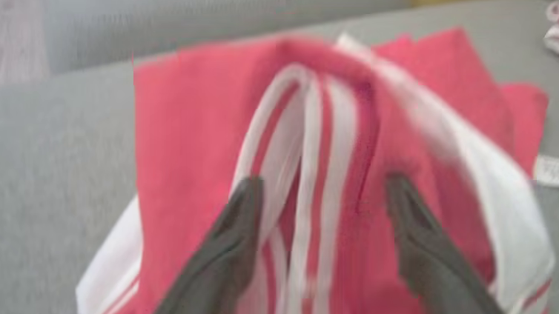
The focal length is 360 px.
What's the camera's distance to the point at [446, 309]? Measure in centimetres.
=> 6.5 centimetres
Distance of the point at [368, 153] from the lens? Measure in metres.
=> 0.105 metres
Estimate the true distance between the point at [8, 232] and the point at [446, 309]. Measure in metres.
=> 0.192 metres
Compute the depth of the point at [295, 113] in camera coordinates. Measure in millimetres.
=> 107 millimetres
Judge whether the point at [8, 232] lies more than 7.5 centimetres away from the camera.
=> Yes
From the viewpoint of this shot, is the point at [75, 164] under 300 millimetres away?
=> Yes
